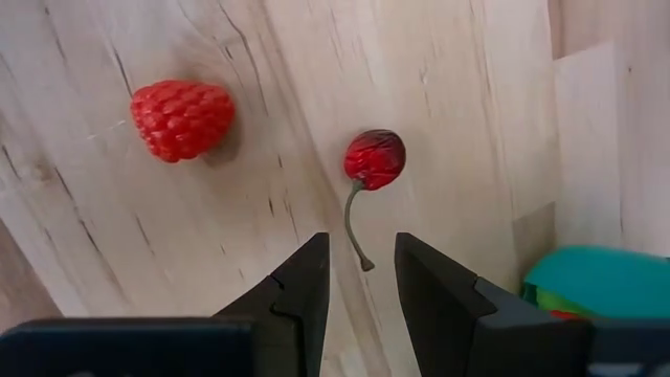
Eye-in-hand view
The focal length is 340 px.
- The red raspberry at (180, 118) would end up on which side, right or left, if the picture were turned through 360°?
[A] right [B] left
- B
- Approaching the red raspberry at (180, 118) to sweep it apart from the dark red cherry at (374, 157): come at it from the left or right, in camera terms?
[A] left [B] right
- B
